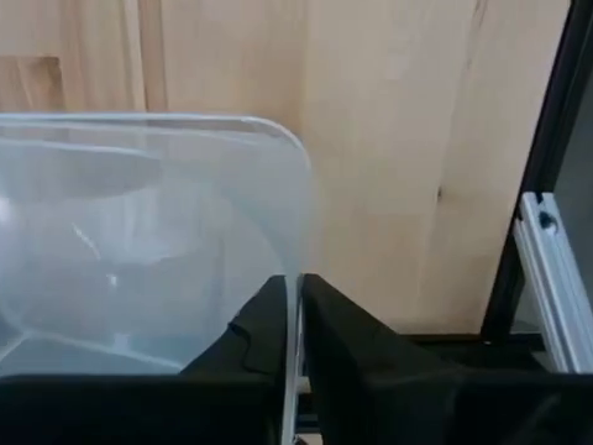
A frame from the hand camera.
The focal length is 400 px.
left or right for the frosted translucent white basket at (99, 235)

Left.

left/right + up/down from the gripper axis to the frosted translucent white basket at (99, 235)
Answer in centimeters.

10.7 centimeters to the left / 3.1 centimeters down.

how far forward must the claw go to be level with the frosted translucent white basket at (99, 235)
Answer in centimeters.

12.3 centimeters.

